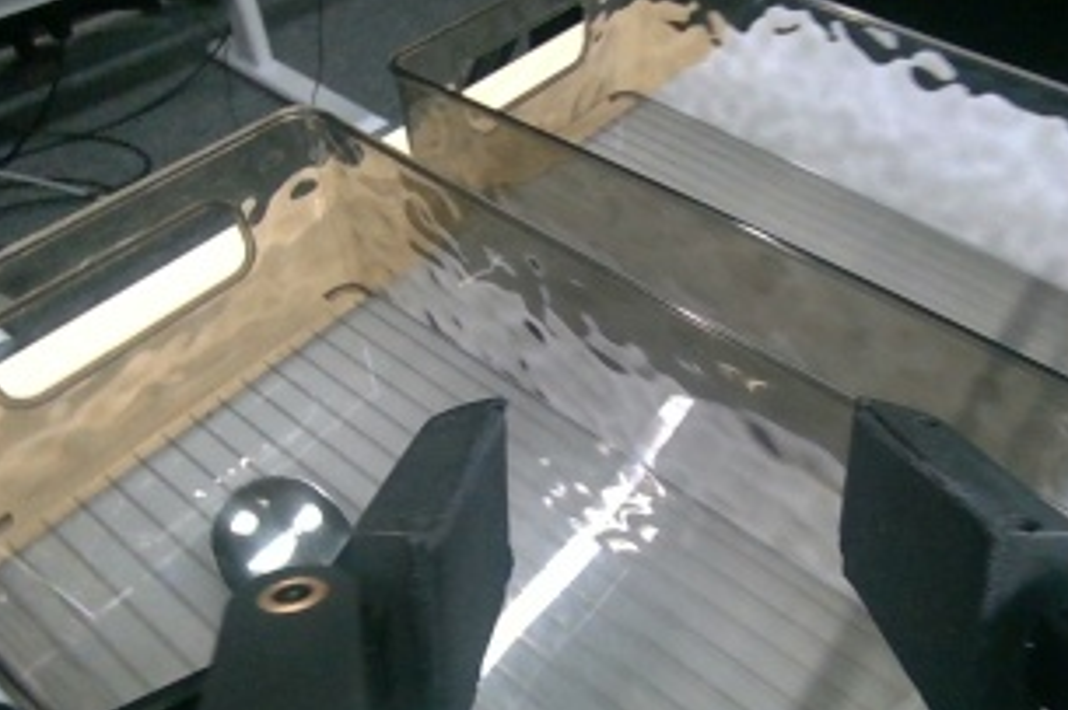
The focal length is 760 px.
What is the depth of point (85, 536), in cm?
22.9
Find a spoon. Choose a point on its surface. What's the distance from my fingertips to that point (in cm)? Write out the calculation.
Where the fingertips would meet: pixel (678, 453), depth ≈ 11.2 cm
Spoon: pixel (281, 526), depth ≈ 20.7 cm
Ahead = object depth - fingertip depth = 20.7 - 11.2 = 9.5 cm
Right of the fingertips ≈ -9.9 cm
Down from the fingertips ≈ 2.6 cm
Total distance = √(ahead² + right² + down²) = √(9.5² + (-9.9)² + 2.6²) = 14.0 cm
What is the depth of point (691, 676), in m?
0.212
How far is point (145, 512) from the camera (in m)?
0.235
